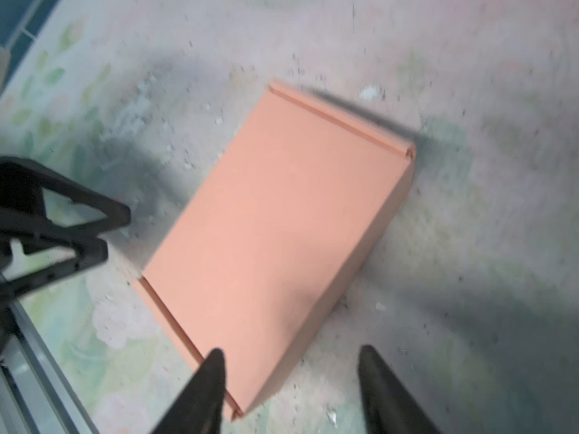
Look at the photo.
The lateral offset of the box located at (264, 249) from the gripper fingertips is 1.1 cm left.
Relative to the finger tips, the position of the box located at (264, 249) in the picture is higher.
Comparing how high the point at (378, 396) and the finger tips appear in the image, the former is lower.
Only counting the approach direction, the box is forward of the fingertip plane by 5.9 cm.
